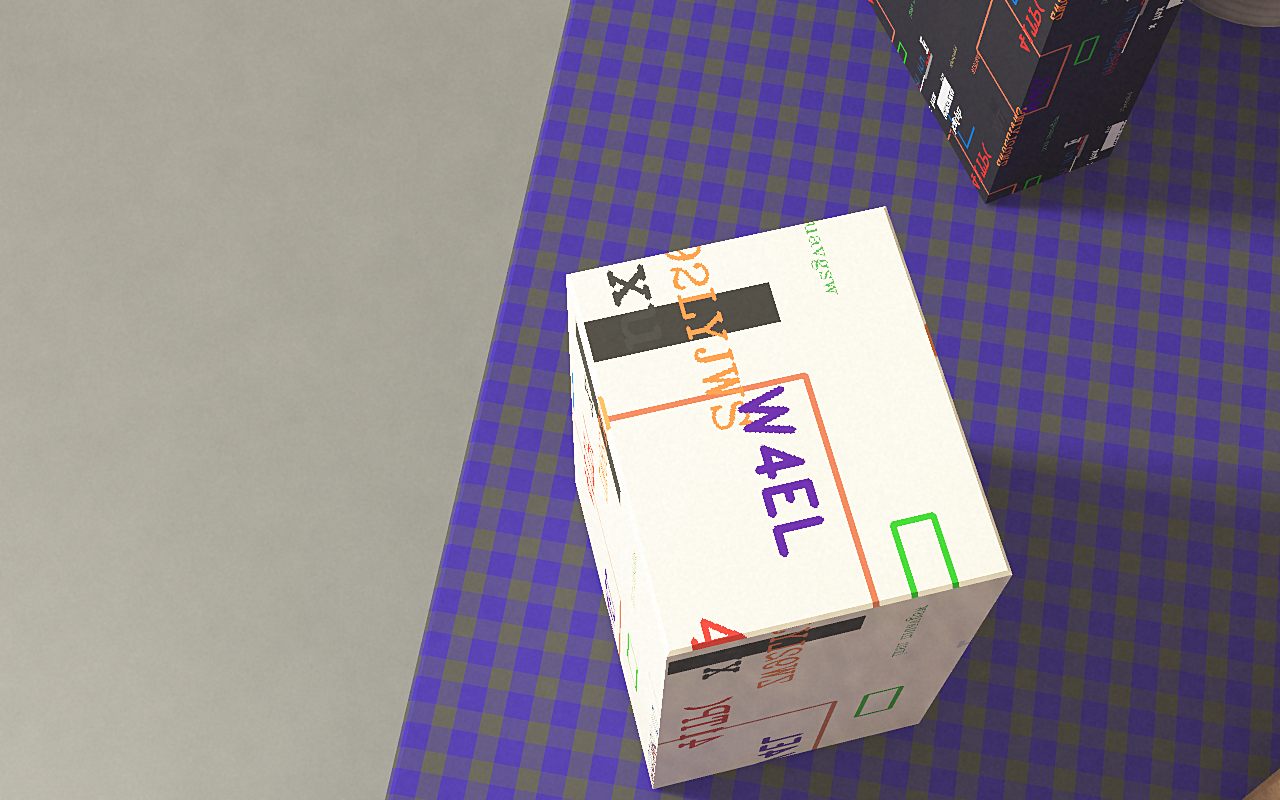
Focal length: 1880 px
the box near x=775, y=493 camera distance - 0.346m
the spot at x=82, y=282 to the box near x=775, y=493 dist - 1.170m
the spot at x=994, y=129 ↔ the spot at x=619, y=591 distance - 0.162m
